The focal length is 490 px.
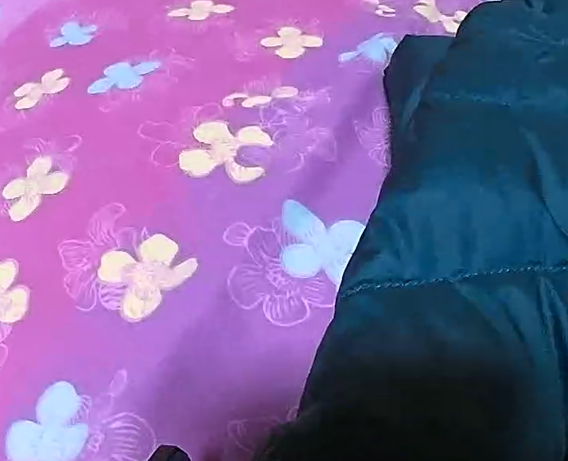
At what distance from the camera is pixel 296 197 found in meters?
0.197

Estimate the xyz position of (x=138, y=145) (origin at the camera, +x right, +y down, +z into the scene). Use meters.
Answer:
(-0.070, -0.042, 0.229)

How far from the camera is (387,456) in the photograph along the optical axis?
8.5 centimetres

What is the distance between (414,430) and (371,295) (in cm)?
3.0

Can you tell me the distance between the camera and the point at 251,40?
0.294m

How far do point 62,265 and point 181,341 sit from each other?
0.066 meters

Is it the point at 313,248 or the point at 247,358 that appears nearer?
the point at 247,358

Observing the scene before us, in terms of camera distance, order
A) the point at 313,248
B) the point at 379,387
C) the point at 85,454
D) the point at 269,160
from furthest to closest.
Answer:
the point at 269,160, the point at 313,248, the point at 85,454, the point at 379,387

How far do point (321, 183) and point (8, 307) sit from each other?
13.7 centimetres

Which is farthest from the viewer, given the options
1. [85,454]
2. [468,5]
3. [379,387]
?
[468,5]

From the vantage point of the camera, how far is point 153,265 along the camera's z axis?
180 millimetres

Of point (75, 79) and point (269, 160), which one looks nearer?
point (269, 160)

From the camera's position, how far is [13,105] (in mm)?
268

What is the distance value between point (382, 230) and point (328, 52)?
204 mm

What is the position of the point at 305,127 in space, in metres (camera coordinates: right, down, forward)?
(0.009, -0.049, 0.229)

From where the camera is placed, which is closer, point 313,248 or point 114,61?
point 313,248

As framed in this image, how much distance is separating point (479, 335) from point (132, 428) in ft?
0.355

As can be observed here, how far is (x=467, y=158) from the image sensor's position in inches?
4.38

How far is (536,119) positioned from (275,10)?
24.9cm

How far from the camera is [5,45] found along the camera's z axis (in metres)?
0.325

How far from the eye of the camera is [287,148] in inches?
8.60

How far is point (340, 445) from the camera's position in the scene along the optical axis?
0.089m

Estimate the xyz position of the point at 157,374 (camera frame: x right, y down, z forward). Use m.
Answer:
(-0.042, 0.045, 0.151)
